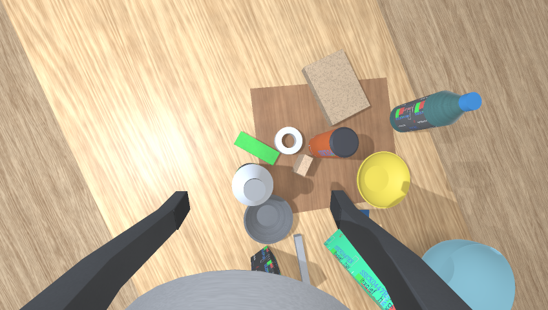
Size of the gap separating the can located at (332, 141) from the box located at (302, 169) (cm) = 1.4 cm
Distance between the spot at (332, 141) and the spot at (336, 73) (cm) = 20.0 cm
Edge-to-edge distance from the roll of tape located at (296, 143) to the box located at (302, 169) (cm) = 1.0 cm
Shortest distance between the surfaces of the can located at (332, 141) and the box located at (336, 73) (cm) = 2.4 cm
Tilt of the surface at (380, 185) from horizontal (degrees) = 0°
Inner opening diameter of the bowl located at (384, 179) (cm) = 12.2 cm
